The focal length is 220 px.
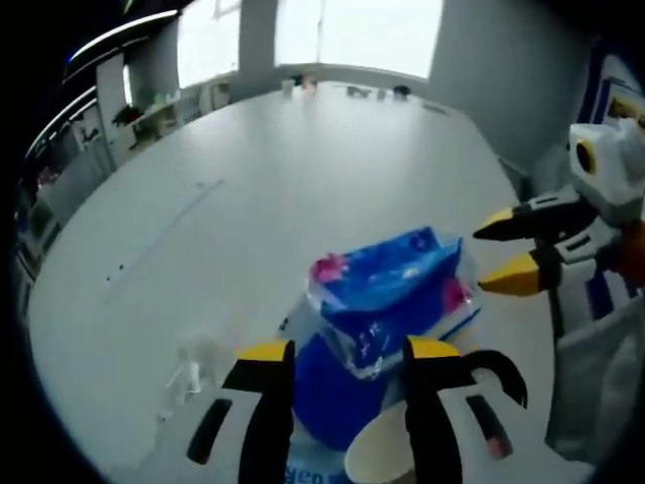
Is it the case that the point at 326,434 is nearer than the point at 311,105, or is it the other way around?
the point at 326,434

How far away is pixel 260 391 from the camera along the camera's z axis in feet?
0.207

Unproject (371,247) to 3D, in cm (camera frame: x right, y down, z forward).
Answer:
(4.6, 0.5, 20.2)

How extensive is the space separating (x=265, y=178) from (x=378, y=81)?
2053 millimetres

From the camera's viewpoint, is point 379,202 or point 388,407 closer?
point 388,407

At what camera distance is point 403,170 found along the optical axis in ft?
1.229

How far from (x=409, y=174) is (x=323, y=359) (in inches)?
13.62

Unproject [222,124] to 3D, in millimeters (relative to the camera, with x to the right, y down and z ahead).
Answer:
(-344, -394, 596)

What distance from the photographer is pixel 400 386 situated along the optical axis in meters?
0.137

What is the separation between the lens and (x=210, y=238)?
25.1cm

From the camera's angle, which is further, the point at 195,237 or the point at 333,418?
the point at 195,237

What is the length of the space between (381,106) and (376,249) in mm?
874

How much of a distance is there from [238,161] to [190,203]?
14.2 cm

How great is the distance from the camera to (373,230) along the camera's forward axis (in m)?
0.263

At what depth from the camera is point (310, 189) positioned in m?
0.319

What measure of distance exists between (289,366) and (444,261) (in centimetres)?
14.1

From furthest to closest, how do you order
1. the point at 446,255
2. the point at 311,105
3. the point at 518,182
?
the point at 518,182 → the point at 311,105 → the point at 446,255

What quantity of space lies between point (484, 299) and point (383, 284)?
144mm

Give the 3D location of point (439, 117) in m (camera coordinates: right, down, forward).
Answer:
(0.547, -0.612, 0.804)

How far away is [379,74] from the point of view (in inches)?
62.23

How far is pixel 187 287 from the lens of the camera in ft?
0.666

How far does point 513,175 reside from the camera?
2.998ft

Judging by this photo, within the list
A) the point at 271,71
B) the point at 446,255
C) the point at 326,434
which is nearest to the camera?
the point at 326,434
